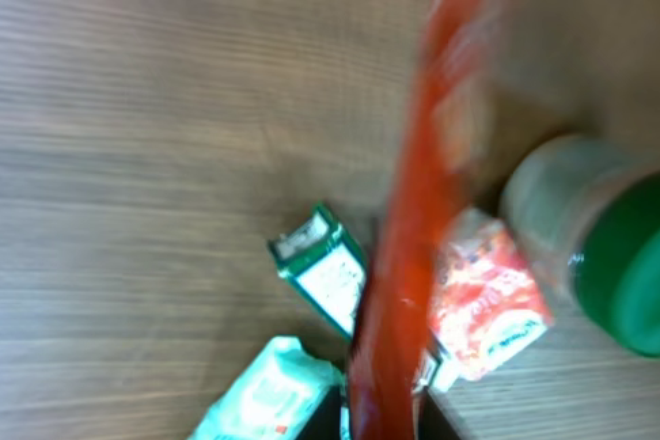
Q: Before grasping the package near column 489, row 317, should you move the gripper right?
A: Yes.
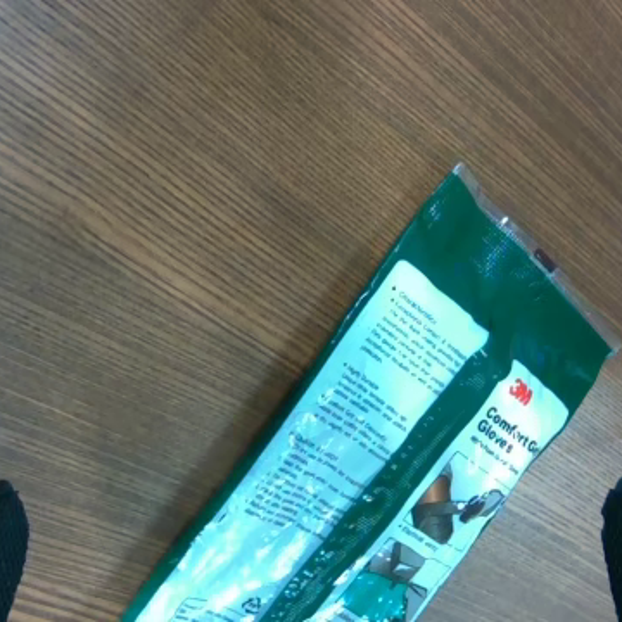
Q: Before grasping the package near column 441, row 391, should you move the gripper right?
A: Yes.
